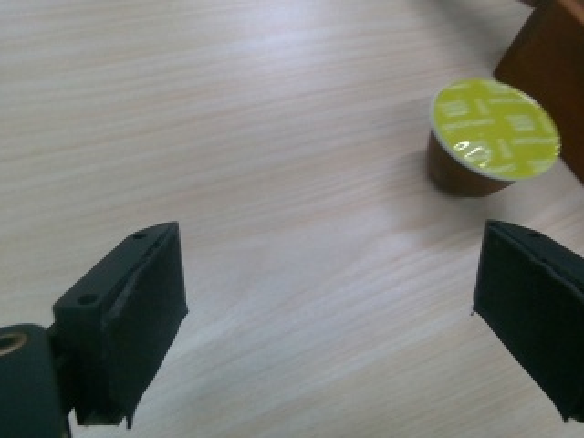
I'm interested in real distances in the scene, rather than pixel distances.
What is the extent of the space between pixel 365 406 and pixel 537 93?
178 millimetres

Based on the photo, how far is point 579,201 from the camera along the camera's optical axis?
0.190m

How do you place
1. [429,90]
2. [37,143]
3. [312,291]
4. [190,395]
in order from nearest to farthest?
[190,395], [312,291], [37,143], [429,90]

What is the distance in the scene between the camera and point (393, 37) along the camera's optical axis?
0.237 m

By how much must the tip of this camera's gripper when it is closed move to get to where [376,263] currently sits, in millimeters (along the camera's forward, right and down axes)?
(53, 26, 11)

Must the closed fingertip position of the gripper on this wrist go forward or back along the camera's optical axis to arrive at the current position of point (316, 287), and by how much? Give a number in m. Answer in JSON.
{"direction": "forward", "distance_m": 0.046}

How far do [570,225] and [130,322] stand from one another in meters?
0.195

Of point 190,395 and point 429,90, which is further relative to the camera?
point 429,90

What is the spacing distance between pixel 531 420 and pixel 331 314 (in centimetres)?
8.1

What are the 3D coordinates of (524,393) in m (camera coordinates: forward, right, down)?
(0.147, 0.087, 0.065)

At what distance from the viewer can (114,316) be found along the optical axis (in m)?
0.065

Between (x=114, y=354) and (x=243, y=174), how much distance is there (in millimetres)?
124

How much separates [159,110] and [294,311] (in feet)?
0.388

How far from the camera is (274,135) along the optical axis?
0.193m

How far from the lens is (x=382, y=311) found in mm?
157

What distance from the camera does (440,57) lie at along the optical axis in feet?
0.762

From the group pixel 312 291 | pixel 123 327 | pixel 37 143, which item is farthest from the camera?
pixel 37 143

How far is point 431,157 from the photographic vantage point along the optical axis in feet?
0.573

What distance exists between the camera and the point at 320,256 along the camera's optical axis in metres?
0.166

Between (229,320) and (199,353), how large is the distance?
0.051ft

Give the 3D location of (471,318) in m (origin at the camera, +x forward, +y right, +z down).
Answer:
(0.159, 0.072, 0.040)

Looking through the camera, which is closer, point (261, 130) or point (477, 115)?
point (477, 115)

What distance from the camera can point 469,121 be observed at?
6.20 inches

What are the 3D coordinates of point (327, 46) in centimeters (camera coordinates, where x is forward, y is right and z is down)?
(22.8, 2.1, -9.9)

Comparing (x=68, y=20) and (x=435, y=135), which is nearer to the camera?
(x=435, y=135)

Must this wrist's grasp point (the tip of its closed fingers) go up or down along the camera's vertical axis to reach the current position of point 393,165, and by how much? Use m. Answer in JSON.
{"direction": "up", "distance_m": 0.034}

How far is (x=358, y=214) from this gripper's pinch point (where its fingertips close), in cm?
6.7
